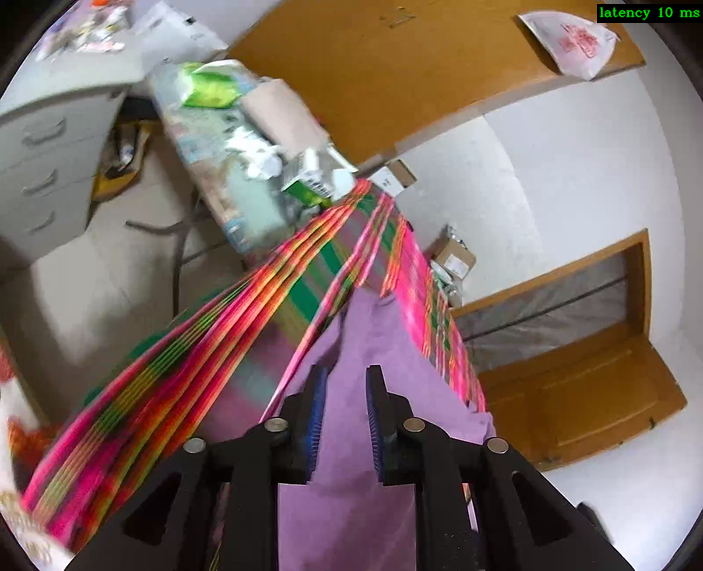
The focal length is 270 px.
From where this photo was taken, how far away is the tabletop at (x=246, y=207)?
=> 15.7 in
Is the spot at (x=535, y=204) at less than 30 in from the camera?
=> No
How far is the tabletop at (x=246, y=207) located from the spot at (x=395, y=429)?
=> 16.4 in
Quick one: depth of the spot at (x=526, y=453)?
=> 46.2 in
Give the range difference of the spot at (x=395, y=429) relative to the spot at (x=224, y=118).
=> -12.9 in
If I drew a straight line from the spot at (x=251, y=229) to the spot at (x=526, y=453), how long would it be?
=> 69.1 in
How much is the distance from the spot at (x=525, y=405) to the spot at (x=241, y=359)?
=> 77.5 in
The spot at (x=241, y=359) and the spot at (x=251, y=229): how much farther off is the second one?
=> 8.6 in
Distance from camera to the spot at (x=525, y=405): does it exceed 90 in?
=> No
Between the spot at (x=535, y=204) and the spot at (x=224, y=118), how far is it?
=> 57.1 in
